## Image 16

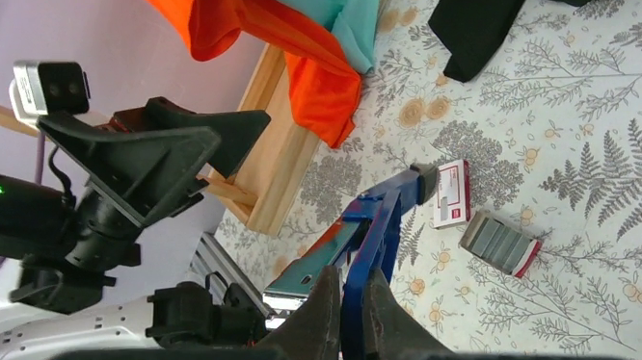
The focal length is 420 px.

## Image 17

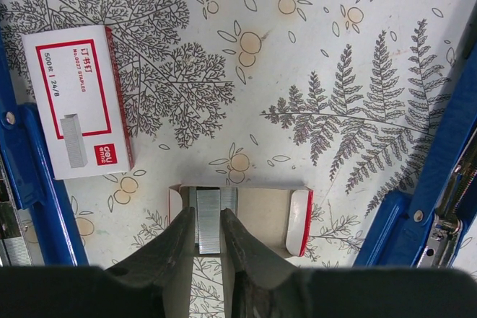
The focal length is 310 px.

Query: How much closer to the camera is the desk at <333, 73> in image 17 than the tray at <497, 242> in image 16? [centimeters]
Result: 23.1 cm
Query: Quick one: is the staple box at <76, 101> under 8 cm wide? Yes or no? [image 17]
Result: yes
